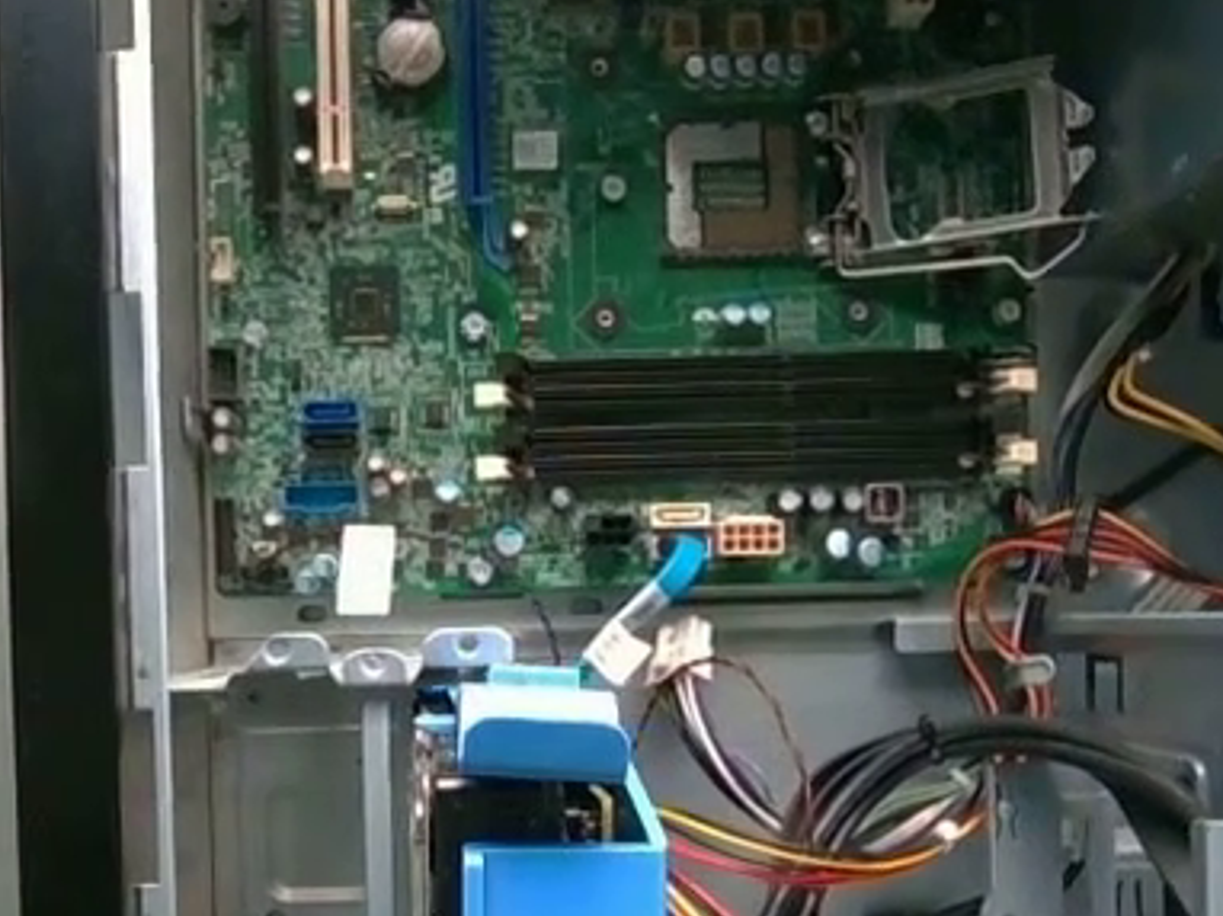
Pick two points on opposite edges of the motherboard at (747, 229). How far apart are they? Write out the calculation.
Actual span ≈ 24.5 cm
Edge pixels: (206, 229), (1067, 229)
Span in the image = 1067 - 206 = 861 px
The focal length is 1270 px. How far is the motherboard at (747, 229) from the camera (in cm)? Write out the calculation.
Depth = focal length · actual span / span in the image = 1270 · 24.5 / 861 = 36.1 cm
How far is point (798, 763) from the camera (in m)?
0.385
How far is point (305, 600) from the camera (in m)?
0.386
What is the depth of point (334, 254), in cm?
37.7
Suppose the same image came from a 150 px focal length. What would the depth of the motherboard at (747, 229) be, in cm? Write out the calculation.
Depth = focal length · actual span / span in the image = 150 · 24.5 / 861 = 4.3 cm
